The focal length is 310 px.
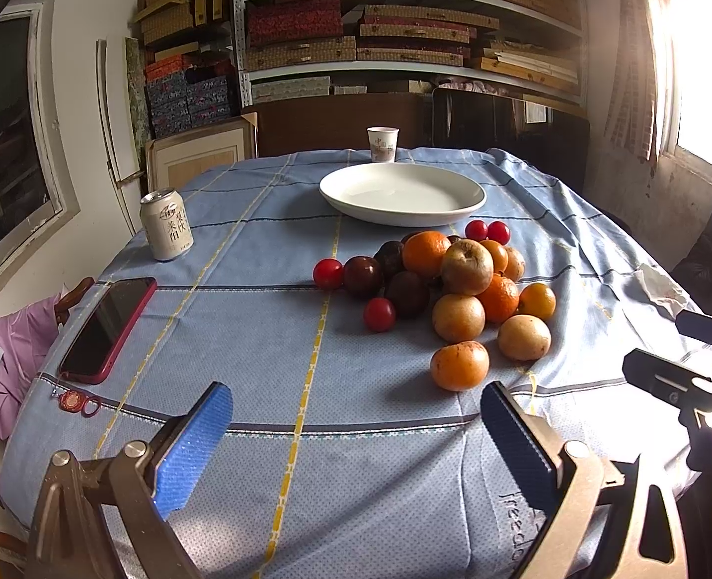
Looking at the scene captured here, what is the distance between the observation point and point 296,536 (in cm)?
11.2

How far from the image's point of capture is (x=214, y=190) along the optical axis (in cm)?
57.5

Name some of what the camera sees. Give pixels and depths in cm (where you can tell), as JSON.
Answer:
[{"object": "beige curtain", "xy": [631, 67]}, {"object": "dark brown wooden cabinet", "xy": [341, 125], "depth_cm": 132.8}]

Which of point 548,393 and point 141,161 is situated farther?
point 141,161

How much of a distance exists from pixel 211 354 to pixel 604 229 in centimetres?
60.7

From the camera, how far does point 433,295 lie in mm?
279

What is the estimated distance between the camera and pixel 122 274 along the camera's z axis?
33.4cm

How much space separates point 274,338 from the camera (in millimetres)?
246

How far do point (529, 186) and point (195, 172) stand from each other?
57.28 inches

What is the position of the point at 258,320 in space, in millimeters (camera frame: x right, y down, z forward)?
(-88, 27, 265)

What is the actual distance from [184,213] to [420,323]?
0.33 m

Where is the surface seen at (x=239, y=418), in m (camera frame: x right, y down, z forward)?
(-0.076, 0.083, 0.176)

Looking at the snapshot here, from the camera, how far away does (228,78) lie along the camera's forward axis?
3.958ft

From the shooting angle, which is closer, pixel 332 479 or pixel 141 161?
pixel 332 479

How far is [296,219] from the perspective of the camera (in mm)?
432

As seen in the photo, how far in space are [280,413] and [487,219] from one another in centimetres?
39.8

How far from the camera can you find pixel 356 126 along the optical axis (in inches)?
52.49

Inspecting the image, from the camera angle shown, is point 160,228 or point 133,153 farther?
point 133,153
